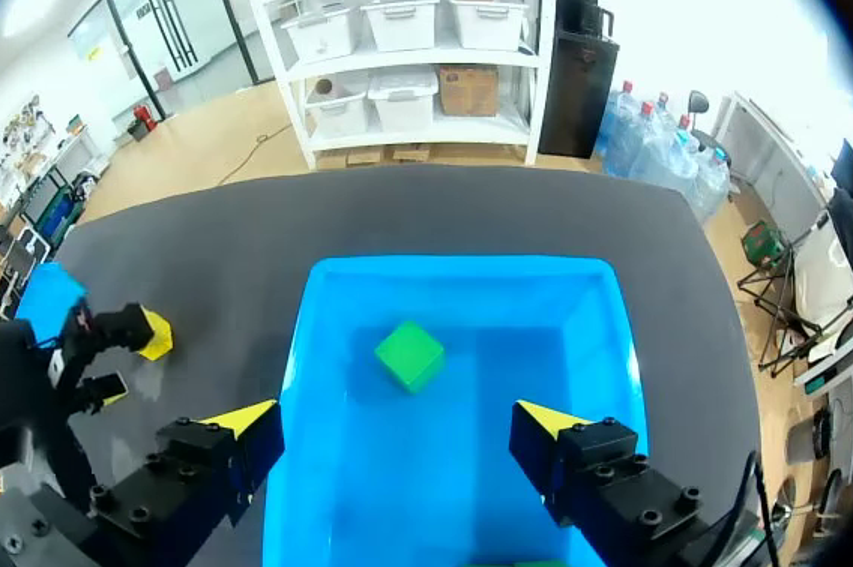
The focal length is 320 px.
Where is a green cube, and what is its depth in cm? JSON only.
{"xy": [409, 351], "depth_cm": 18.3}
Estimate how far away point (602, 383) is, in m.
0.146
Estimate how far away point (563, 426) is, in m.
0.089
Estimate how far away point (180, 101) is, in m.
2.399
